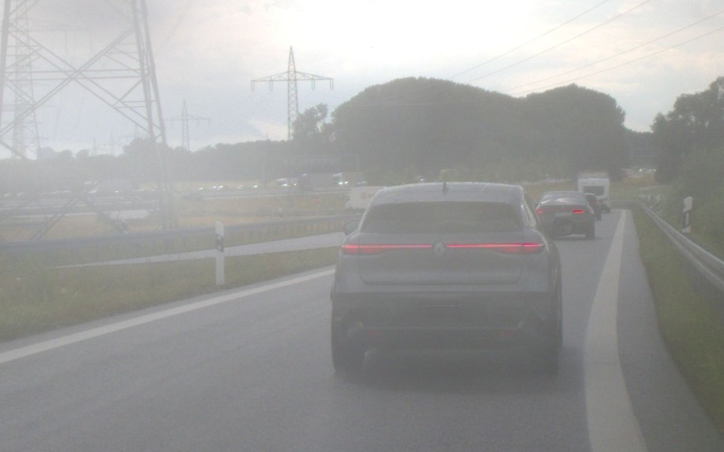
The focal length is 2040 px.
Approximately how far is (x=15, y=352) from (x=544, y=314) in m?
5.78

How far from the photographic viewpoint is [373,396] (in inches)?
584

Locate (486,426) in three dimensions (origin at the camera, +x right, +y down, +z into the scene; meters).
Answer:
(0.89, 1.43, 14.72)

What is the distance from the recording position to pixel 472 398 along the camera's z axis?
14.8 m

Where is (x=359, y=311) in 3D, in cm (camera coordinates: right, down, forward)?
(-2, 62, 1482)

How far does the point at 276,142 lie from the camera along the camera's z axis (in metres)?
14.8

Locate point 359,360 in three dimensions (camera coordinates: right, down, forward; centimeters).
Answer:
(-2, 97, 1484)

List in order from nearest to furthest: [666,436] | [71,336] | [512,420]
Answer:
[666,436] → [512,420] → [71,336]

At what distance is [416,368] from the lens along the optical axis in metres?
14.8

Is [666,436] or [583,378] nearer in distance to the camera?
[666,436]

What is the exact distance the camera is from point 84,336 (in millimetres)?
20191

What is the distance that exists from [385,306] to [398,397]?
0.66m

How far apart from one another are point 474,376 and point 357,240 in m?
1.28

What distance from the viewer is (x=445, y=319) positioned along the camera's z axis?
14749mm

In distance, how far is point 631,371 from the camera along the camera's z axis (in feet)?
54.4

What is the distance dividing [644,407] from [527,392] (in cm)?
105

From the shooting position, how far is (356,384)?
1476cm

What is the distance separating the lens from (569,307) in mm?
14769

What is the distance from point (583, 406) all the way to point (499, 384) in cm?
64

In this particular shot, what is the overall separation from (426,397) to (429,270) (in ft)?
3.00

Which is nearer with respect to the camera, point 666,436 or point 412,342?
point 666,436

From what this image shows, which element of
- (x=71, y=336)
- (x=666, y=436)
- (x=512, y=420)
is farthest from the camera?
(x=71, y=336)
